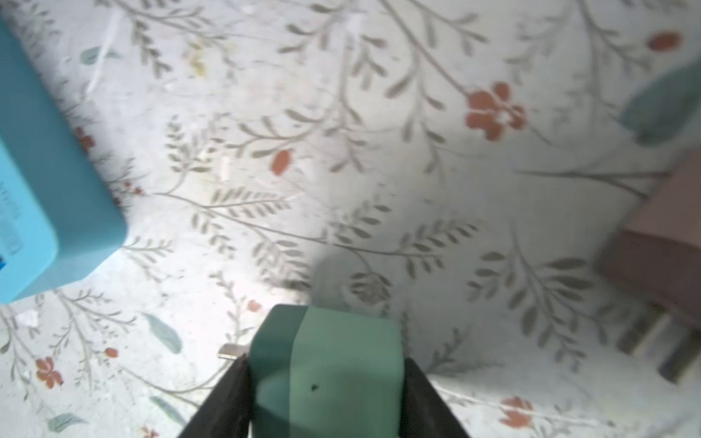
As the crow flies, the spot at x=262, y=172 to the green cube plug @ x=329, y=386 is 7.7 cm.
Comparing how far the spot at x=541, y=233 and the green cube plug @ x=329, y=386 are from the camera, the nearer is the green cube plug @ x=329, y=386.
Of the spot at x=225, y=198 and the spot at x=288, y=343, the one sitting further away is the spot at x=225, y=198.
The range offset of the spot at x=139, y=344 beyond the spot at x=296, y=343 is 5.4 cm.
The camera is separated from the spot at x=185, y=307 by 13.1 cm.
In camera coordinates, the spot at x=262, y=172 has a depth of 11.7 cm.
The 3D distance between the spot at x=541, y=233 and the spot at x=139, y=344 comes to 18.3 cm.
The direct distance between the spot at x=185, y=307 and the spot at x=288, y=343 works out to 7.6 cm.
